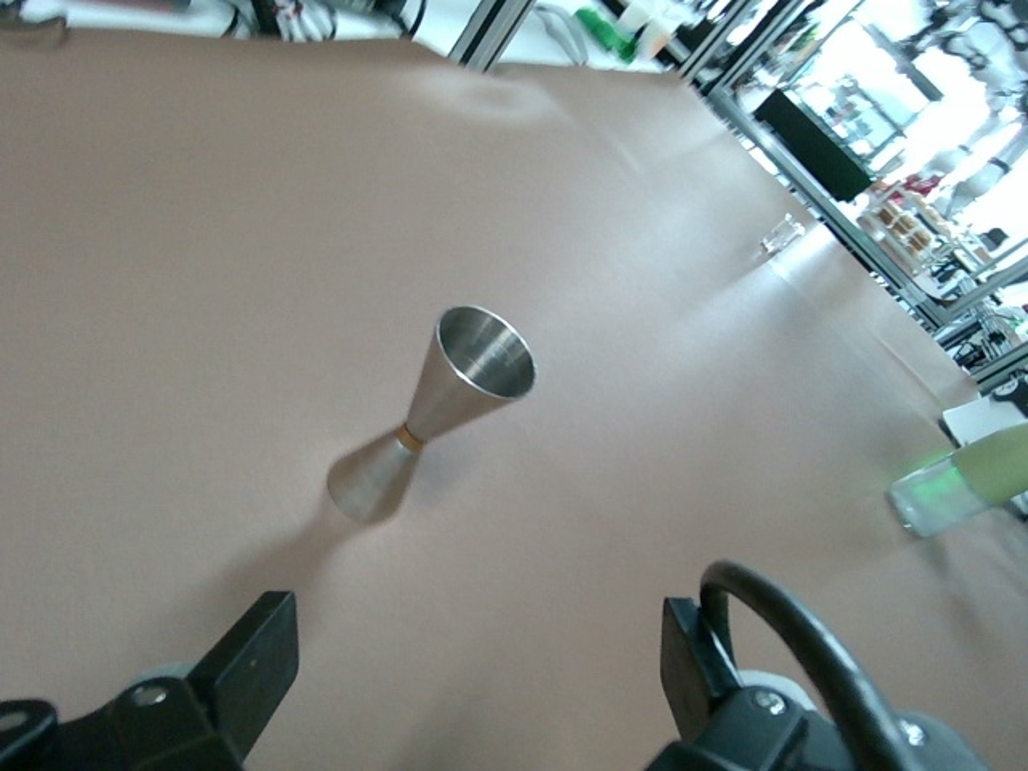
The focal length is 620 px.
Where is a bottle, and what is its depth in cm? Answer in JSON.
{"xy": [980, 474], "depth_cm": 69.3}
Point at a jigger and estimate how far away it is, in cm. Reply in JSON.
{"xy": [455, 400], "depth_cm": 24.6}
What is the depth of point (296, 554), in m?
0.279
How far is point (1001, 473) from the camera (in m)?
0.679
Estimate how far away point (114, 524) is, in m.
0.243
